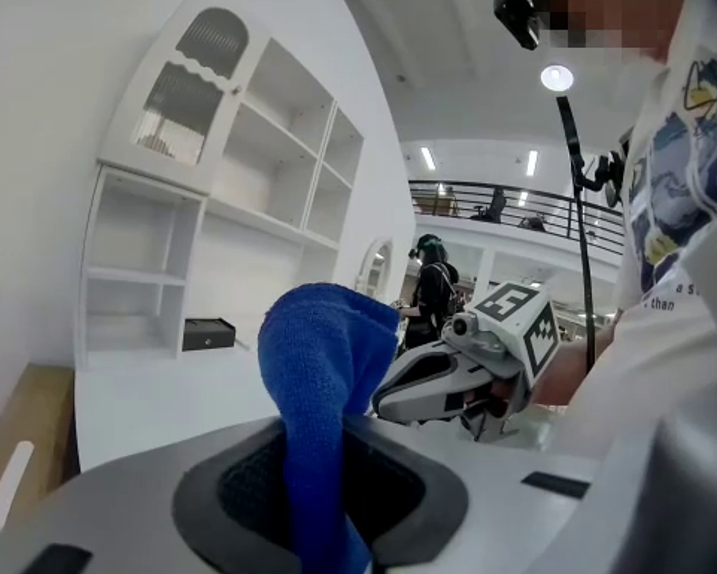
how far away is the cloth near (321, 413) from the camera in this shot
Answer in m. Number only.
0.083
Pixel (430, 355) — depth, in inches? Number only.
8.9
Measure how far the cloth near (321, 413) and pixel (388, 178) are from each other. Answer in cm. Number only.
216.9
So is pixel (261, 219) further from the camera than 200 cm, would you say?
no
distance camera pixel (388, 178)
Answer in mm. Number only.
1967
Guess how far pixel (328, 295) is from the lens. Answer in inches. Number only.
4.5
